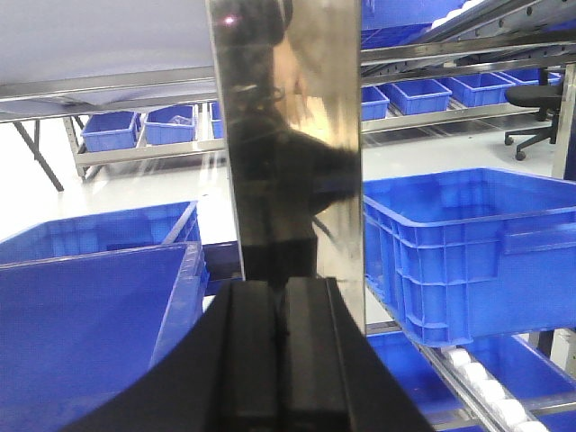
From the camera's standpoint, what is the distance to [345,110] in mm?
173

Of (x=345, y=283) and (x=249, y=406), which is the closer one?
(x=249, y=406)

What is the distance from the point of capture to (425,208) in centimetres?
92.7

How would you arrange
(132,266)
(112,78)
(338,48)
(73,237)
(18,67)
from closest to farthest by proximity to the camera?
(338,48), (18,67), (112,78), (132,266), (73,237)

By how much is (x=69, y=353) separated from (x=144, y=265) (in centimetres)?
13.1

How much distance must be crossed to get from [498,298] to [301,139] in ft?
1.42

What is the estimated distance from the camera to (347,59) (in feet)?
0.59

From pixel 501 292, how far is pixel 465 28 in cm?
30.5

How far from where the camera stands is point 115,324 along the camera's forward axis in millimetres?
477

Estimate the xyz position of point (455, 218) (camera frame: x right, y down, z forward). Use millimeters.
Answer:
(360, 47, 916)

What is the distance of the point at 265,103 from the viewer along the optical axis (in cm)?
19.5

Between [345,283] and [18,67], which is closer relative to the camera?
[345,283]

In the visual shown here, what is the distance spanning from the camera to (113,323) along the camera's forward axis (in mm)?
477

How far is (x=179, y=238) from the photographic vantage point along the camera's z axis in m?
0.62

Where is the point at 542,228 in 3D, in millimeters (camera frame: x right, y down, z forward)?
(293, 37, 502)

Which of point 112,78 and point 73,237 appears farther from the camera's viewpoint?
point 73,237

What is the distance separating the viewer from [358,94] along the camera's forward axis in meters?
0.16

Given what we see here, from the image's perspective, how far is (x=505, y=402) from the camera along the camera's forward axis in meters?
0.43

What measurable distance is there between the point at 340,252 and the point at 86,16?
0.664ft

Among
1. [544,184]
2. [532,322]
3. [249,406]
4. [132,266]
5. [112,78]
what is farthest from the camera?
[544,184]

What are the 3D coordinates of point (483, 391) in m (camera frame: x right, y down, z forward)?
(0.207, 0.200, 0.457)

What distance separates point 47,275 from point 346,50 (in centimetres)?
41.6

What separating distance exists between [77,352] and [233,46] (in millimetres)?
422
